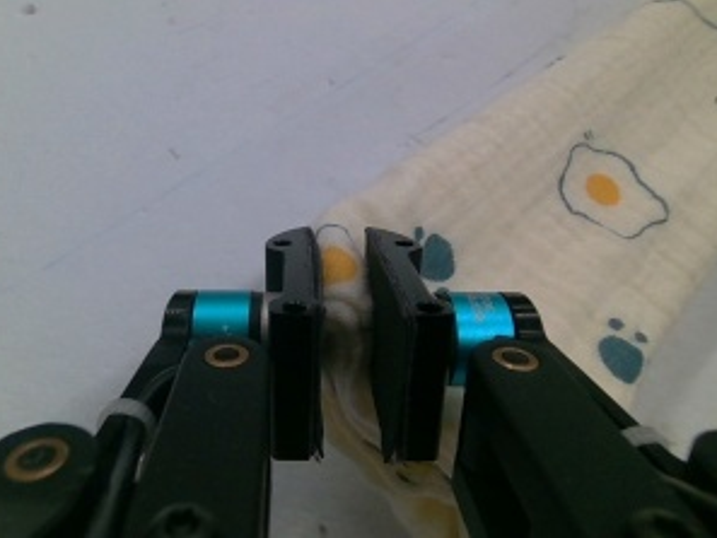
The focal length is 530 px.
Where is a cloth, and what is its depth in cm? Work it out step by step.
Position in the image: (575, 203)
Edges: (493, 107), (662, 330)
Span in the image = sqrt((662 - 493)^2 + (330 - 107)^2) = 280 px
Actual span ≈ 6.4 cm
Depth = focal length * actual span / span in the image = 530 * 6.4 / 280 = 12.1 cm
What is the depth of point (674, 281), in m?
0.117
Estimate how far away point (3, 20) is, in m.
0.209
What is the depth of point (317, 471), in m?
0.123
